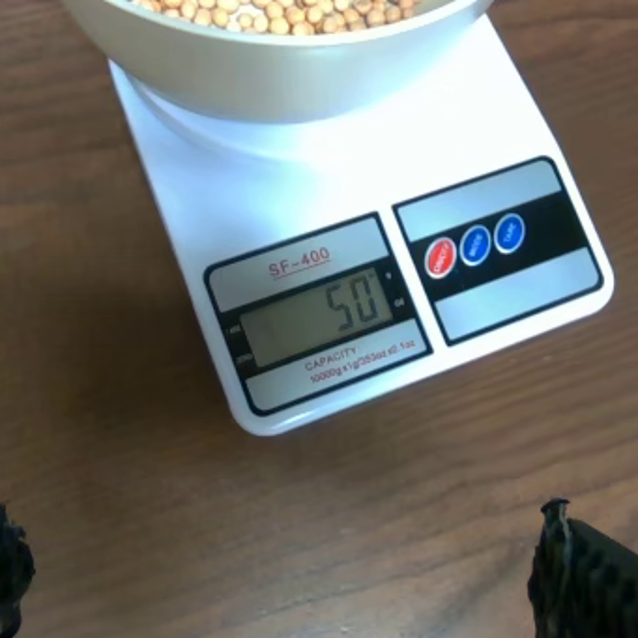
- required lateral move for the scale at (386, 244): right
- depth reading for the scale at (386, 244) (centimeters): 22.1
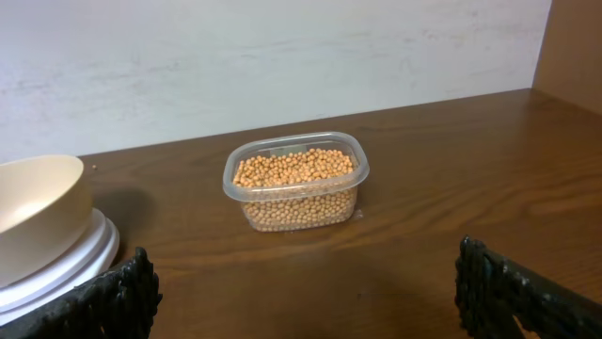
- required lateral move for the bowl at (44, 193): left
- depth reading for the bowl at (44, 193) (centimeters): 36.5
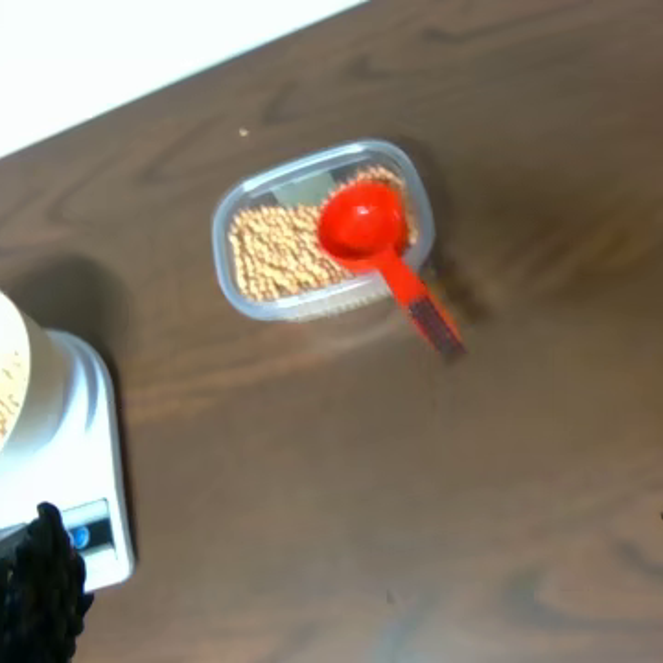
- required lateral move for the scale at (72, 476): left
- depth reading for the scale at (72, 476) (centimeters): 47.0
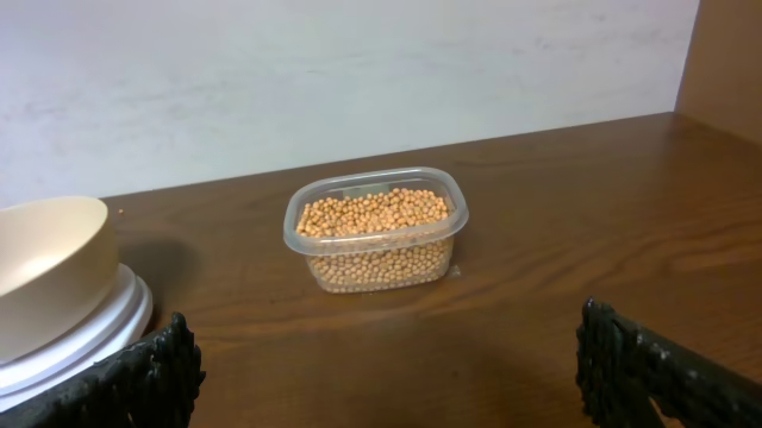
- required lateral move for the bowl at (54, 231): left
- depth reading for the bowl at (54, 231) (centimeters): 36.3
